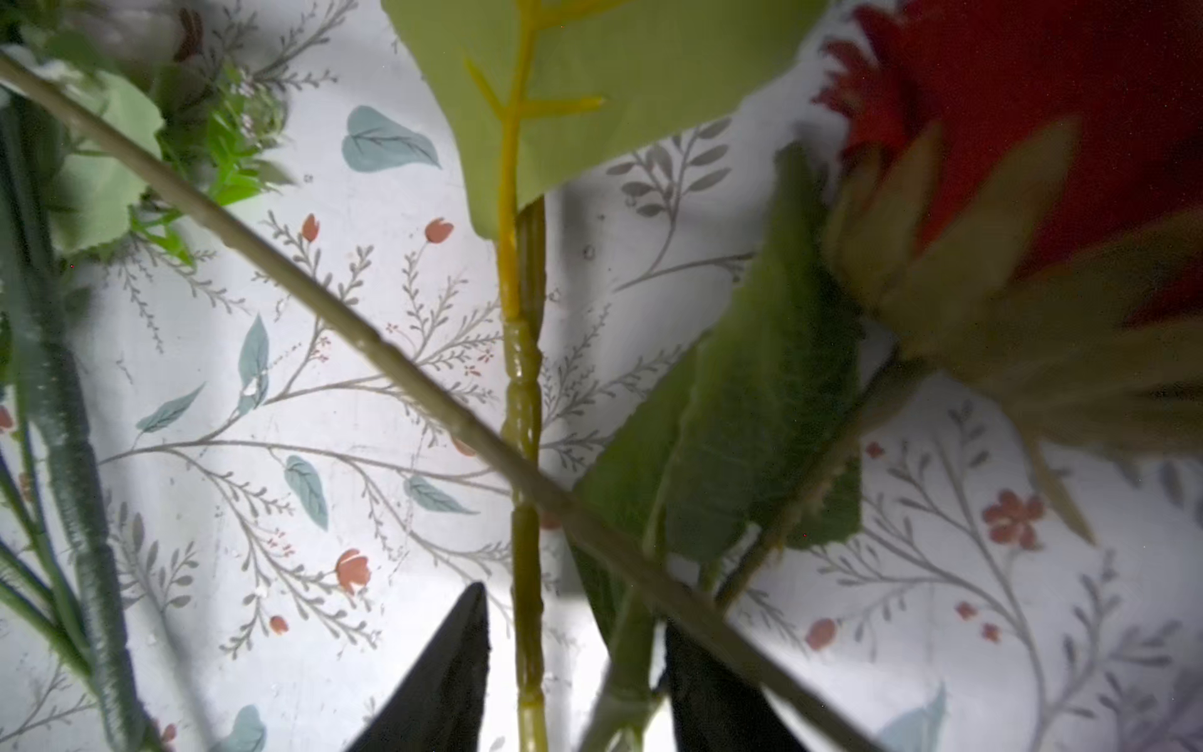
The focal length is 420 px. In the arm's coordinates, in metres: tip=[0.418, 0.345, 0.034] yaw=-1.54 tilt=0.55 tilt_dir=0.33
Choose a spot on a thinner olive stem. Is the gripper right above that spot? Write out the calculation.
Thinner olive stem: at (691, 612)
Where the gripper would land: (579, 592)
Offset right in the picture ≈ 0.024 m
Offset up in the picture ≈ 0.006 m (measured parallel to the ground, though from here the point appears below the landing spot)
Picture right, in the arm's axes = (cos(yaw), sin(yaw)) = (cos(-1.54), sin(-1.54)) = (0.031, -1.000)
Picture up, in the arm's axes = (-sin(yaw), cos(yaw)) = (1.000, 0.031)
Move = offset right * picture right + offset up * picture up = 0.024 * (0.031, -1.000) + 0.006 * (1.000, 0.031) = (0.007, -0.024) m
New position = tip + move = (0.418, 0.345) + (0.007, -0.024) = (0.425, 0.321) m
Distance to move = sqrt(0.007^2 + (-0.024)^2) = 0.025 m
Lined up (within 0.02 m)? 0.025 >= 0.02, so no
